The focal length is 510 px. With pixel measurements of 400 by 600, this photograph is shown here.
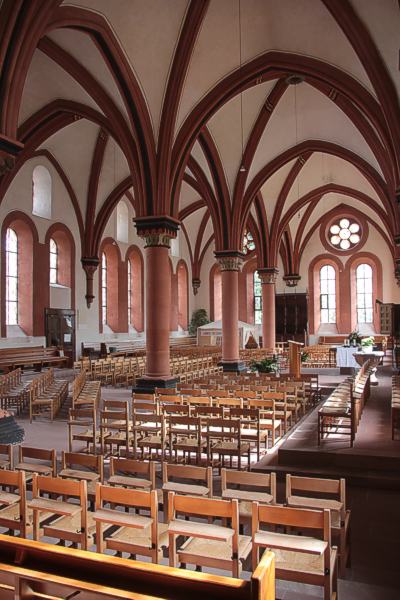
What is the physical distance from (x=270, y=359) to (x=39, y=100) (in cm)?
1215

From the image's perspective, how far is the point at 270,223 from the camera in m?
26.4

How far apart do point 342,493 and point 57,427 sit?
7625mm

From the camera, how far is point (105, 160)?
23.3 metres

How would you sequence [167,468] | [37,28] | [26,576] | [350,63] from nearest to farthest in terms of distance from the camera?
[26,576] < [167,468] < [37,28] < [350,63]

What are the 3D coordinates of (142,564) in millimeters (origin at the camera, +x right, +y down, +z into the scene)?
(-249, 1144, 2186)

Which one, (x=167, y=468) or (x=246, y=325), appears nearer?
(x=167, y=468)

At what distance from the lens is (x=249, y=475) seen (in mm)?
4562

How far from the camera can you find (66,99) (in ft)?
56.3

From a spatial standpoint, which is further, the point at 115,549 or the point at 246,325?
the point at 246,325

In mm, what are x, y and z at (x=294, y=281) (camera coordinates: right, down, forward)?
(6577, -1287, 35156)

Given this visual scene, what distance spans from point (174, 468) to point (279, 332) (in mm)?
30936

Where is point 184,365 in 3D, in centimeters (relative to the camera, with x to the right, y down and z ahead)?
(-58, 246, 1900)

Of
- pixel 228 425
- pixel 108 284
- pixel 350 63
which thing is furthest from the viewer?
pixel 108 284

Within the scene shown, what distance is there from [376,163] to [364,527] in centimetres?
1761

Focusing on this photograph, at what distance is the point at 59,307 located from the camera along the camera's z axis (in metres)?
23.9

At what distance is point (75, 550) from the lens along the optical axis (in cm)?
233

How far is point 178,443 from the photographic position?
7445mm

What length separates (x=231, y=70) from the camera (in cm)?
1477

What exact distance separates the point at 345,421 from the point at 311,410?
2.03m

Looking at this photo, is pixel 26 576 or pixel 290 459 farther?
pixel 290 459

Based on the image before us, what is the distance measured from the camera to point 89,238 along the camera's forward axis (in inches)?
992

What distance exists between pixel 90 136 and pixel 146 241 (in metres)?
9.38
